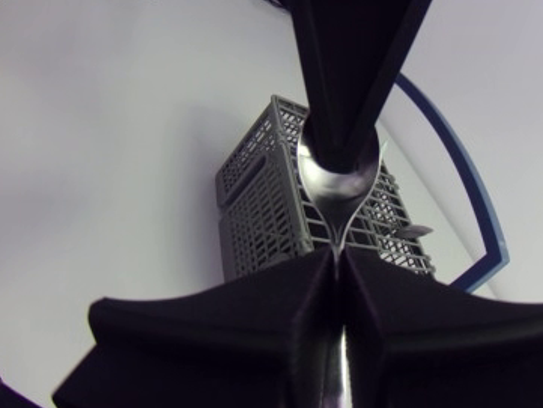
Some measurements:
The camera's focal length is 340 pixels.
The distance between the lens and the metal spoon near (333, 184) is 0.114 metres.
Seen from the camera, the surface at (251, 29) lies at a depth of 0.683 metres.
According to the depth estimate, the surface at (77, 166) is 0.278 metres from the camera.
